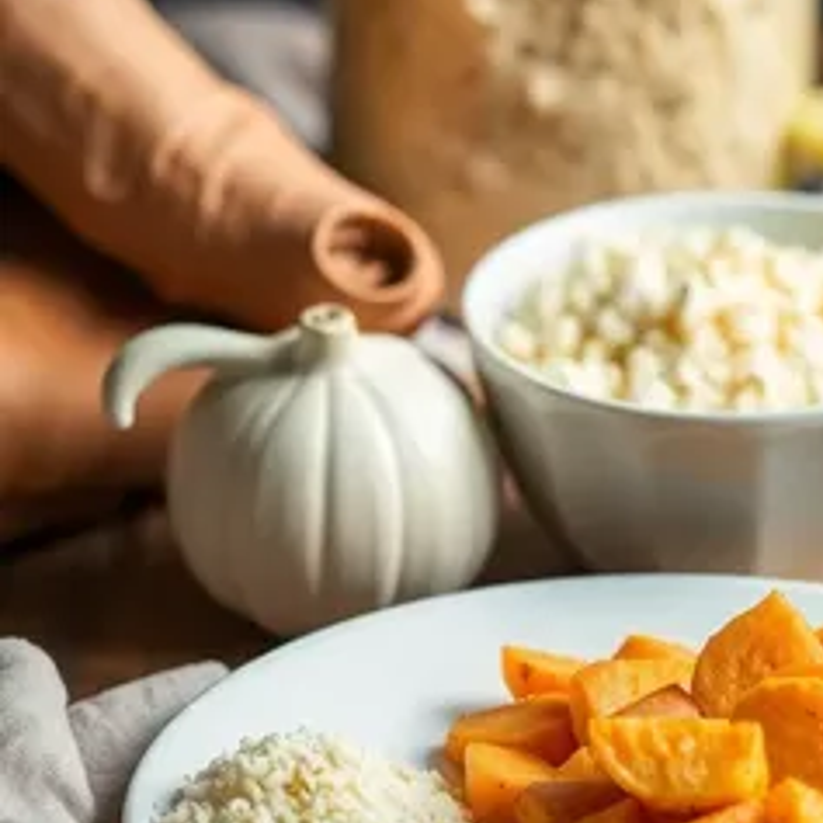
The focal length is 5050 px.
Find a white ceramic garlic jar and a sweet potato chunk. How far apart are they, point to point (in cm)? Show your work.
White ceramic garlic jar: pixel (317, 467), depth: about 124.3 cm
Sweet potato chunk: pixel (682, 762), depth: about 107.9 cm
Offset across the image: about 10.5 cm
Depth offset = 124.3 - 107.9 = 16.4 cm
Straight-line distance = sqrt(offset across the image^2 + depth offset^2) = sqrt(10.5^2 + 16.4^2) = 19.5 cm
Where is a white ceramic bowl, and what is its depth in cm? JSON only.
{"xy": [737, 456], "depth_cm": 124.1}
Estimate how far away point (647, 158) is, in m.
1.43
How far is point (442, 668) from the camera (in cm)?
120.7
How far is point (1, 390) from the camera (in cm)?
129.4
